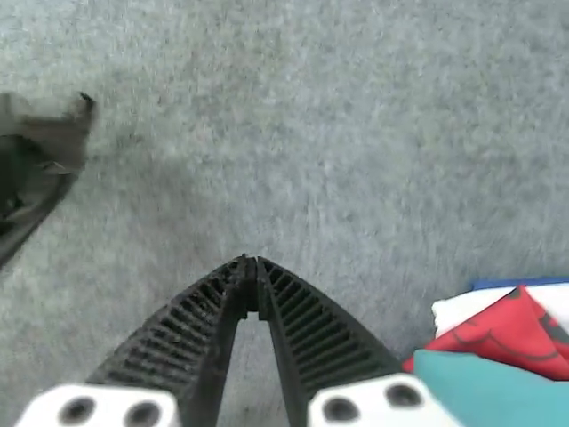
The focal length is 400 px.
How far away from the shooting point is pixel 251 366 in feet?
0.987

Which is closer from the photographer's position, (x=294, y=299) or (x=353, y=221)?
(x=294, y=299)

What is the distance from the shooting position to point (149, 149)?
29.4 centimetres

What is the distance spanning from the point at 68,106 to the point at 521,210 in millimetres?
340

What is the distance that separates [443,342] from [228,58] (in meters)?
0.247

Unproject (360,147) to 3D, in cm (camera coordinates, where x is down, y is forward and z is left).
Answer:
(-4.5, 29.6, -5.9)

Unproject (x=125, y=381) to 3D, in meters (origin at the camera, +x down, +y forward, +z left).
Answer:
(0.035, 0.082, 0.031)

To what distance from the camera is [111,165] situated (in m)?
0.295

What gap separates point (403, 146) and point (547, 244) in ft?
0.424

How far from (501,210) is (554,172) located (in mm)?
47

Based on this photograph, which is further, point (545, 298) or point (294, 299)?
point (545, 298)

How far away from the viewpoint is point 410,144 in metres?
0.297

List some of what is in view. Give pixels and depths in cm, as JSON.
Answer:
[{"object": "grey table cover", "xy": [356, 133], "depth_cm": 29.6}, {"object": "folded shirts", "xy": [498, 357], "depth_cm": 25.8}]

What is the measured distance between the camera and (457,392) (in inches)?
9.55

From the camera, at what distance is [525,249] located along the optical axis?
30.0 cm

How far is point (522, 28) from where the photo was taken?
0.293 m

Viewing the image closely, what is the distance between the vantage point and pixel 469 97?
29.5cm

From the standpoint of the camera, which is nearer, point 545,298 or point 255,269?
point 255,269
